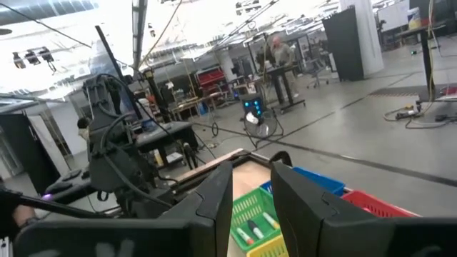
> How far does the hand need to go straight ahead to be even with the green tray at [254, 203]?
~33.2 cm
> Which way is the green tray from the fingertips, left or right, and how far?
Right 4.6 cm
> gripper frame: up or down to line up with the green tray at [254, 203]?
Down
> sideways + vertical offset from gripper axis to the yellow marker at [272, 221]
Right 7.7 cm and down 28.4 cm
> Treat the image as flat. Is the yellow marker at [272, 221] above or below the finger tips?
Below
